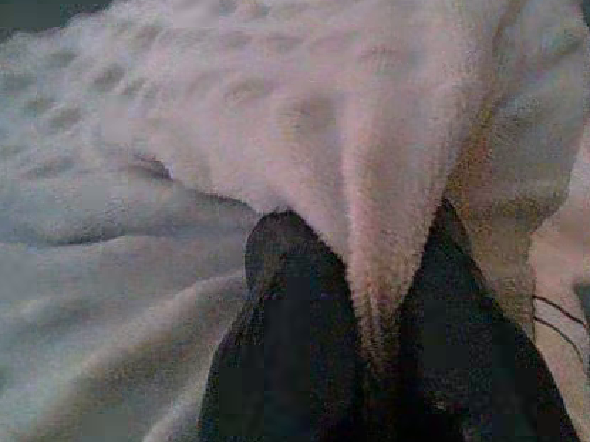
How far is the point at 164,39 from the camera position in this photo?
6.45 inches

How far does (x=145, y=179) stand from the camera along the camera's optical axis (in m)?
0.118

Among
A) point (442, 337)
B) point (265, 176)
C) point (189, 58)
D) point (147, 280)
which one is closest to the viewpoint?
point (442, 337)

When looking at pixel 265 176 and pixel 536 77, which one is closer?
pixel 265 176

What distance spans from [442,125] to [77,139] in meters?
0.097

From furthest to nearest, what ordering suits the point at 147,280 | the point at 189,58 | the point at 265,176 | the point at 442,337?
1. the point at 189,58
2. the point at 147,280
3. the point at 265,176
4. the point at 442,337

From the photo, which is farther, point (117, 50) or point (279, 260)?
point (117, 50)

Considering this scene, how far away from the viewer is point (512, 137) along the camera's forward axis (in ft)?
0.359

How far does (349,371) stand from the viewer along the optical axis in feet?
0.195

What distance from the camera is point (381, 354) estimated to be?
2.62 inches

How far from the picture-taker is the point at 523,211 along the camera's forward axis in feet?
0.356

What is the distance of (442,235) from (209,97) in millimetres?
65

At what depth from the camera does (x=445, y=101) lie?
8.7 centimetres

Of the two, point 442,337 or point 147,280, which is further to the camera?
point 147,280

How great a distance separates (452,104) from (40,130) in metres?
0.116

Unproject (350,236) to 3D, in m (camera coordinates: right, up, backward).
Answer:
(0.007, -0.002, -0.070)

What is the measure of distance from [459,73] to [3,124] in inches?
5.12

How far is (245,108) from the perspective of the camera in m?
0.106

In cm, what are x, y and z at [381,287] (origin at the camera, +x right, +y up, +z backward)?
(1.0, -0.8, -6.8)

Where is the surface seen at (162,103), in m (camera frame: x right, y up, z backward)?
(-0.030, 0.027, -0.130)

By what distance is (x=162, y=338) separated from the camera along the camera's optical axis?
9.3cm
